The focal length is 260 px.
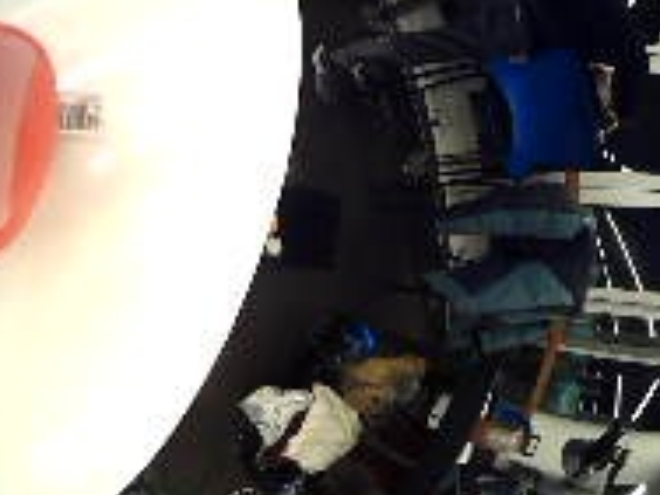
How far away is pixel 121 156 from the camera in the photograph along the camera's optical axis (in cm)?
13.4

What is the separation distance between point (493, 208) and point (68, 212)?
1.217 metres

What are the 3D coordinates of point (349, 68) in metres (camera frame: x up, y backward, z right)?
(1.000, -1.308, 0.136)

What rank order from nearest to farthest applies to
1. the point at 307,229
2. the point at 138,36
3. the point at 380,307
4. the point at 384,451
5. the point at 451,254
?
the point at 138,36 → the point at 307,229 → the point at 384,451 → the point at 380,307 → the point at 451,254

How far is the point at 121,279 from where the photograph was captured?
0.142 m

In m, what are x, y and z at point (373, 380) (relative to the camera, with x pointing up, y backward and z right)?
(-0.468, -0.879, 0.164)

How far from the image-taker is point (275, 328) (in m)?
1.060

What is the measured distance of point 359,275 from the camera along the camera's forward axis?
4.674 feet

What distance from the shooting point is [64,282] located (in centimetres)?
11.5

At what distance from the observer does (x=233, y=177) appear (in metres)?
0.192

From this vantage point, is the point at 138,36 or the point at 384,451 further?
the point at 384,451

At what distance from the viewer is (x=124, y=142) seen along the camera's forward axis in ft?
0.440

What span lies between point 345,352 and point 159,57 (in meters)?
1.107

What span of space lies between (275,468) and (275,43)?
1315 mm

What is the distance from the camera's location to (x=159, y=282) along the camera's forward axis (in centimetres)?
16.0

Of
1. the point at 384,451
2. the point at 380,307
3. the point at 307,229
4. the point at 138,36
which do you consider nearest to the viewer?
the point at 138,36

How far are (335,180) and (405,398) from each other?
1120 mm

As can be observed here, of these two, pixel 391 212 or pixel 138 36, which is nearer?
pixel 138 36

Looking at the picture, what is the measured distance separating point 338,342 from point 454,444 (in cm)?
63.4

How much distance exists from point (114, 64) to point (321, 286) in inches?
45.61

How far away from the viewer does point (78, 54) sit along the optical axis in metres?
0.098

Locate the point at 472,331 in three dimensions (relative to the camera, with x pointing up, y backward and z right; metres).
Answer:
(-0.394, -1.155, 0.676)
